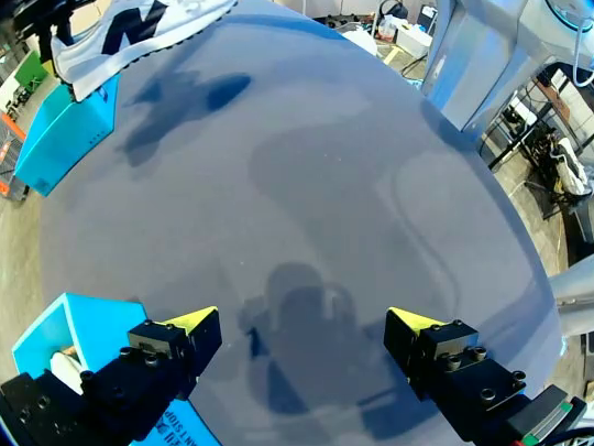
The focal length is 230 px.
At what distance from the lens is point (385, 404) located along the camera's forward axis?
22.0cm

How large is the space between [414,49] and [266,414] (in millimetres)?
2649

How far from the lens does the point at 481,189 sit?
0.320 m

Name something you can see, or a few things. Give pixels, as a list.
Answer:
- white shoe (142,20)

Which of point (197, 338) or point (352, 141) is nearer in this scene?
point (197, 338)

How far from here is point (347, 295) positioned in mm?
273

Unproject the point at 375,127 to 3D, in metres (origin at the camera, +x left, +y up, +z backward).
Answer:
(-0.134, 0.165, -0.360)

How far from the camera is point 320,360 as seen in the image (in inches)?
9.70

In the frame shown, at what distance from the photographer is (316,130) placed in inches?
14.10

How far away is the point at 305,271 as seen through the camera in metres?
0.284

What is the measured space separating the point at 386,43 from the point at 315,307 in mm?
2622

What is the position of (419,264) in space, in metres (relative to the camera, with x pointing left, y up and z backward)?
(-0.167, -0.057, -0.282)

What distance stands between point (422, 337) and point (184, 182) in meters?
0.361

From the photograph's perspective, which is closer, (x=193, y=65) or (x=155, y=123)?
(x=155, y=123)

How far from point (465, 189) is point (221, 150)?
0.416 m

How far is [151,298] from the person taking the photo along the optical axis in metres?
0.272

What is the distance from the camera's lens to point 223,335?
10.17 inches

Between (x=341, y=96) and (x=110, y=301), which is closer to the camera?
(x=110, y=301)
